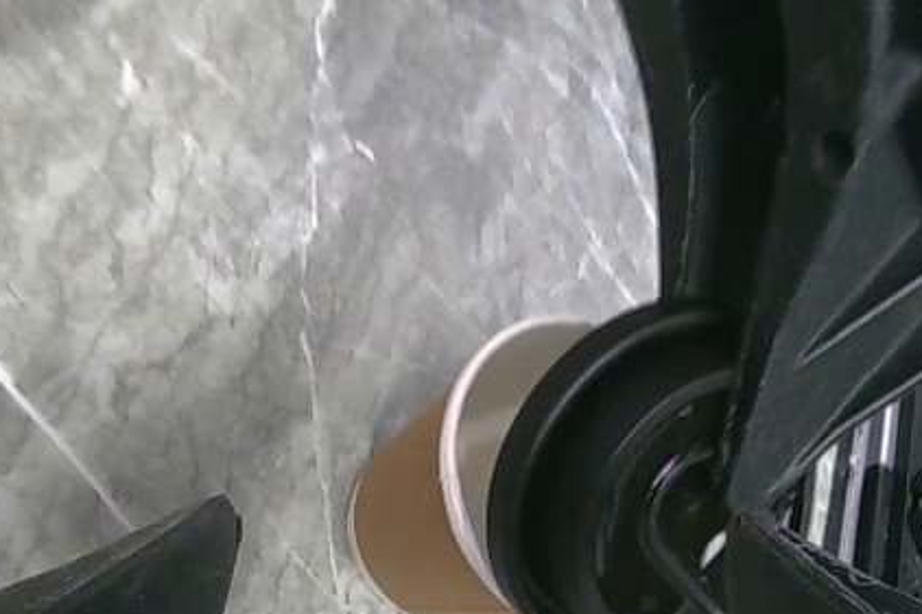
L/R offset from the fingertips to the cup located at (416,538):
Left 2.0cm.
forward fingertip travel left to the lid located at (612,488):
1.8cm.
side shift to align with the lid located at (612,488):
Right 2.6cm.
